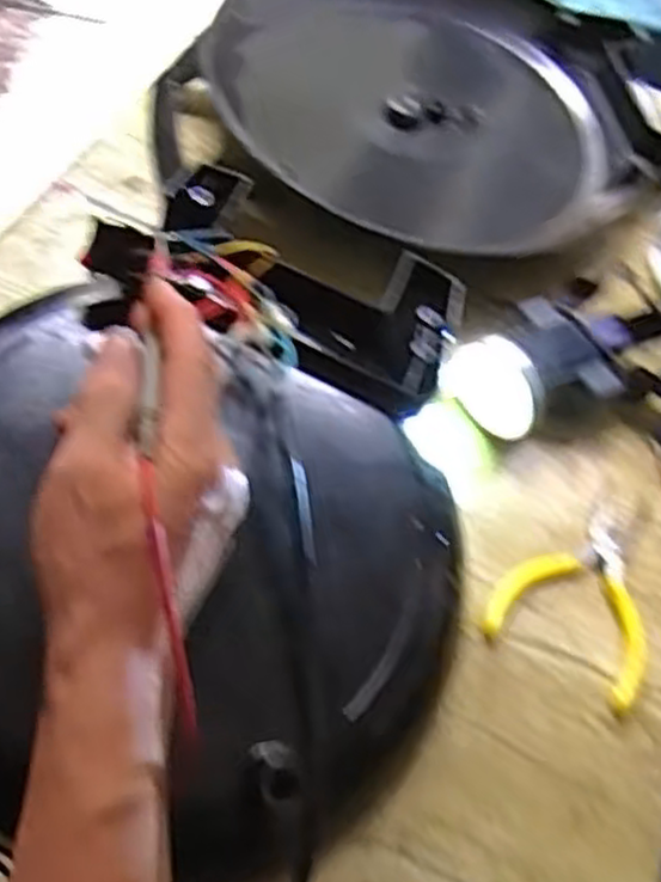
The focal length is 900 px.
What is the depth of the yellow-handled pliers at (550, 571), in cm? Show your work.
Edge pixels: (618, 511), (618, 718)
Actual size across the line of sight: about 11.1 cm
Size in pixels = 718 - 511 = 207 px
Depth = focal length * actual size / size in pixels = 900 * 11.1 / 207 = 48.3 cm
